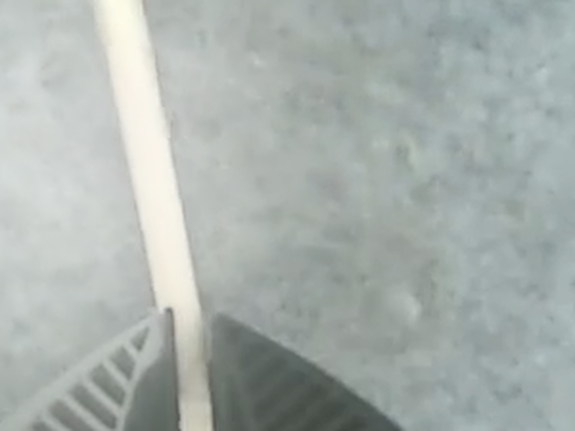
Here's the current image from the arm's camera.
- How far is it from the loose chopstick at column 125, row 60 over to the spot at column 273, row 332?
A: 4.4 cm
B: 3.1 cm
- A
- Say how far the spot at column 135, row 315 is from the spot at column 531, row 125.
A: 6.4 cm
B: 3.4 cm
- A
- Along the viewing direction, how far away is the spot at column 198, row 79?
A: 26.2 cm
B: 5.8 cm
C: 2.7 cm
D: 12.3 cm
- D
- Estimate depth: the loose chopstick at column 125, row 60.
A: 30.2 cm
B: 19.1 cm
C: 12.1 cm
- C
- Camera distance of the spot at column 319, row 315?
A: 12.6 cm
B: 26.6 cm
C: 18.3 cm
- A
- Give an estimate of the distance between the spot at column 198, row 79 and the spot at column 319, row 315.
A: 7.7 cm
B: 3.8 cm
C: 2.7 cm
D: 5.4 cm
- B
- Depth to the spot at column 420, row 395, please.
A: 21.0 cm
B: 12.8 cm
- B
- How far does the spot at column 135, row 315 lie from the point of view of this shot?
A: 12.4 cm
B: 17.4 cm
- A
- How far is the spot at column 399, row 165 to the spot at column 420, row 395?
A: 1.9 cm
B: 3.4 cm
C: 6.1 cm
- B
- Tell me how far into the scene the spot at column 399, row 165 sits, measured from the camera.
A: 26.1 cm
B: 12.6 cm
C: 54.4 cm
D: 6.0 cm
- B
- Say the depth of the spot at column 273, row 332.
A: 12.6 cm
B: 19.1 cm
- A
